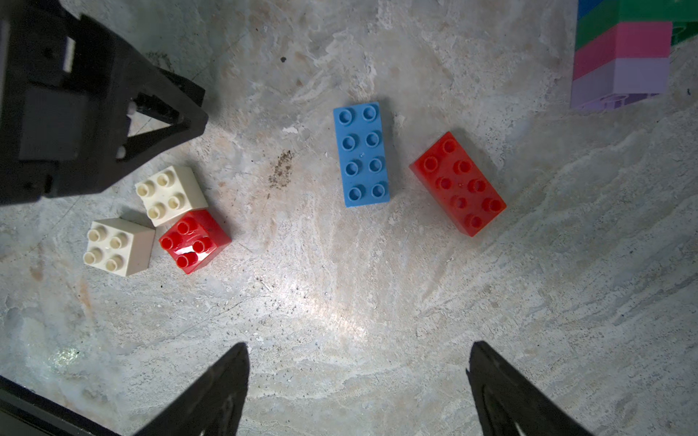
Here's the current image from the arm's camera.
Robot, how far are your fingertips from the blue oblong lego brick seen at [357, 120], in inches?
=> 5.1 in
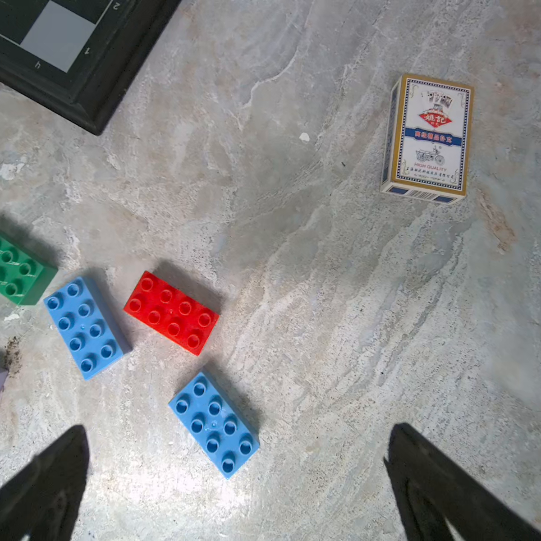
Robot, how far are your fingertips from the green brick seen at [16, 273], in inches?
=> 8.2 in
